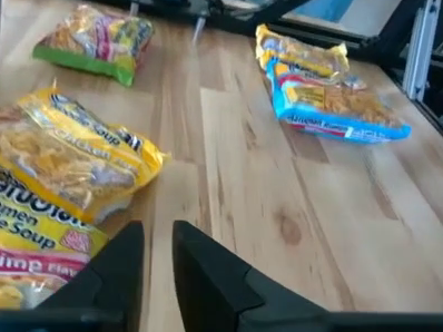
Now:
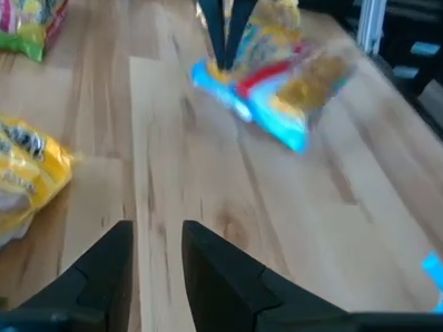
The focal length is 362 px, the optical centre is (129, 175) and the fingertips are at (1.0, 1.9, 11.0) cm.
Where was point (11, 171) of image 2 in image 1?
[121, 158]
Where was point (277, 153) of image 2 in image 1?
[327, 172]
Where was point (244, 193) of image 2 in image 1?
[297, 200]
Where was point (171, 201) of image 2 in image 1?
[237, 198]
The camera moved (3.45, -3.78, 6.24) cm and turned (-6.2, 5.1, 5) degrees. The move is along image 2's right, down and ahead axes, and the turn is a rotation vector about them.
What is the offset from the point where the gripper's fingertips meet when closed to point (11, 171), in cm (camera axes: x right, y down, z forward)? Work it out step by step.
Same point in image 1: (121, 158)
Lens distortion: small
Without the rotation = (121, 158) rotated by (6.2, -5.1, -5) degrees = (85, 120)
Parallax in x = 85 - 11 = 74 px
Pixels from centre = 85 - 129 = -44 px
Depth = (focal length × move right - pixels from centre × move ahead) / parallax = (362 × 3.45 - (-44) × 6.24) / 74 = (1248.9 - (-274.56)) / 74 = 1523.46 / 74 = 20.6 cm
Right of the camera = (x - centre x) × depth / focal length = (11 - 129) × 20.6 / 362 = -6.7 cm
Down from the camera = (y - centre y) × depth / focal length = (171 - 175) × 20.6 / 362 = -0.2 cm
Offset = (right, down, depth) - fingertips = (-6.7, -0.2, 20.6) - (1.0, 1.9, 11.0) = (-7.7, -2.1, 9.6) cm
Between the fingers? no
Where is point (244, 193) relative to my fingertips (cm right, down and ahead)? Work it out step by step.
Same point in image 1: (297, 200)
Lens distortion: small
Without the rotation = (297, 200) rotated by (6.2, -5.1, -5) degrees = (259, 148)
Parallax in y = 148 - 193 = -45 px
Pixels from centre = 148 - 175 = -27 px
Depth = (focal length × move down - pixels from centre × move ahead) / parallax = (362 × (-3.78) - (-27) × 6.24) / (-45) = (-1368.36 - (-168.48)) / (-45) = -1199.88 / (-45) = 26.7 cm
Right of the camera = (x - centre x) × depth / focal length = (244 - 129) × 26.7 / 362 = 8.5 cm
Down from the camera = (y - centre y) × depth / focal length = (193 - 175) × 26.7 / 362 = 1.3 cm
Offset = (right, down, depth) - fingertips = (8.5, 1.3, 26.7) - (1.0, 1.9, 11.0) = (7.5, -0.6, 15.7) cm
Between the fingers? no
